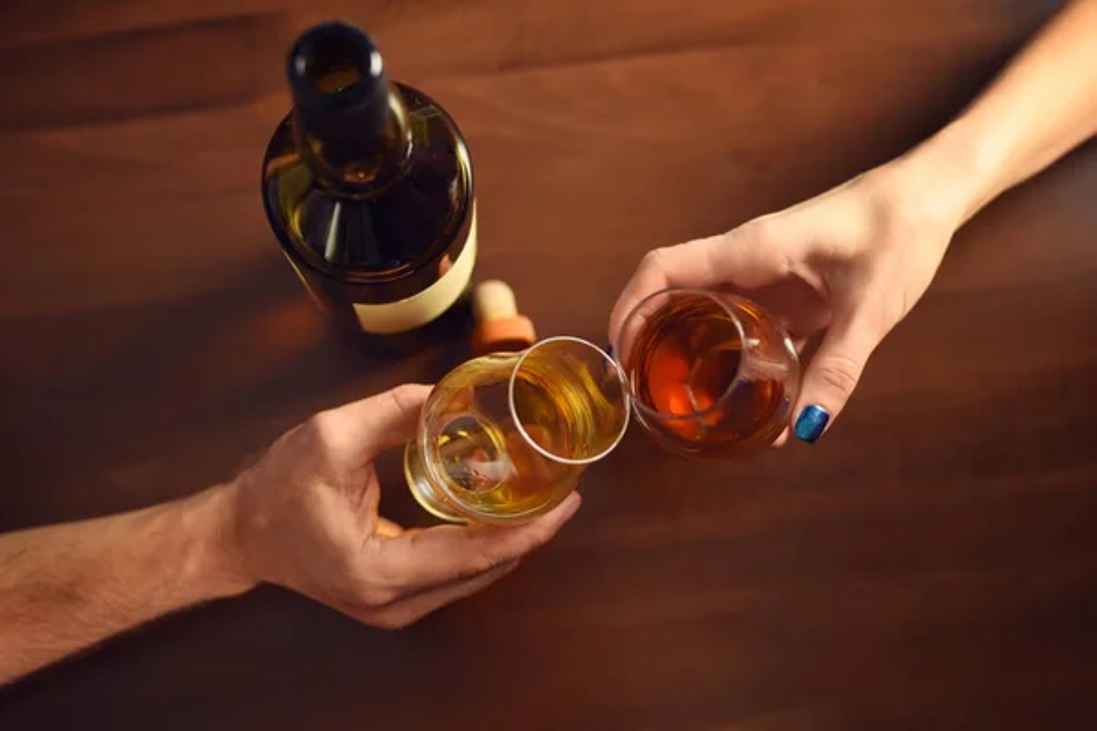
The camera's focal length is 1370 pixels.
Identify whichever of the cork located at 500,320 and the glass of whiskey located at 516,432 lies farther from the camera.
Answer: the cork
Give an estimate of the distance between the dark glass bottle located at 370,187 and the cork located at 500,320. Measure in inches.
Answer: 5.2 in
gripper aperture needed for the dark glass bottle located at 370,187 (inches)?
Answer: 3.0 in
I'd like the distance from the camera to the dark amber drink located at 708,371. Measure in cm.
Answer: 54.6 cm
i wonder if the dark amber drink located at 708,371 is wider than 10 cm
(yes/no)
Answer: no
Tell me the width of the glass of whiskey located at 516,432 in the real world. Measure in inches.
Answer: 2.5 in
